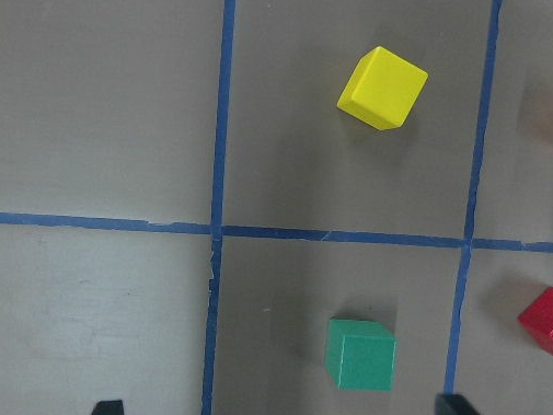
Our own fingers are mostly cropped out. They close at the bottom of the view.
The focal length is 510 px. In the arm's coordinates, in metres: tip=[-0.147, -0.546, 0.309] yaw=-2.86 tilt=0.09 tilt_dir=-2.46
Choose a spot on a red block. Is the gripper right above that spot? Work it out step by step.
Red block: pixel (551, 320)
Spot straight below the gripper: (224, 262)
Error right in the image ≈ 0.297 m
Error up in the image ≈ -0.058 m
Image right, in the arm's axes = (cos(yaw), sin(yaw)) = (cos(-2.86), sin(-2.86)) = (-0.961, -0.278)
Image up, in the arm's axes = (-sin(yaw), cos(yaw)) = (0.278, -0.961)
Move = error right × image right + error up × image up = 0.297 × (-0.961, -0.278) + (-0.058) × (0.278, -0.961) = (-0.302, -0.027) m
Target = tip + move = (-0.147, -0.546) + (-0.302, -0.027) = (-0.449, -0.573) m
Length of the move = √((-0.302)² + (-0.027)²) = 0.303 m
Lined up (within 0.02 m)? 0.303 ≥ 0.02, so no
